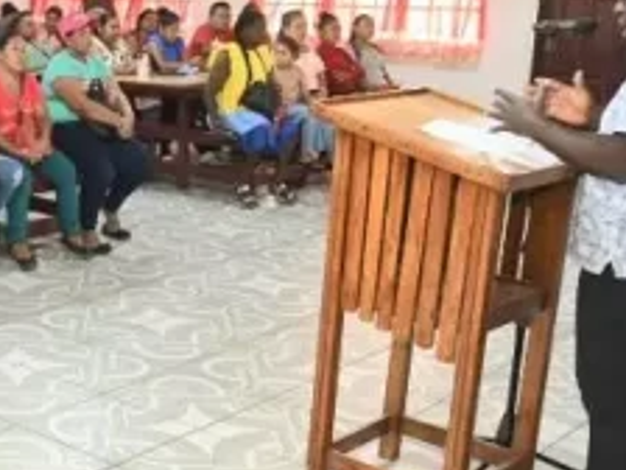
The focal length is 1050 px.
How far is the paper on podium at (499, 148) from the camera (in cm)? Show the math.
Opposite edges: (421, 127), (562, 164)
Physical size: about 33.3 cm
Apparent size = sqrt((562 - 421)^2 + (164 - 127)^2) = 146 px
Distance from the camera = focal length * physical size / apparent size = 1050 * 33.3 / 146 = 239.5 cm
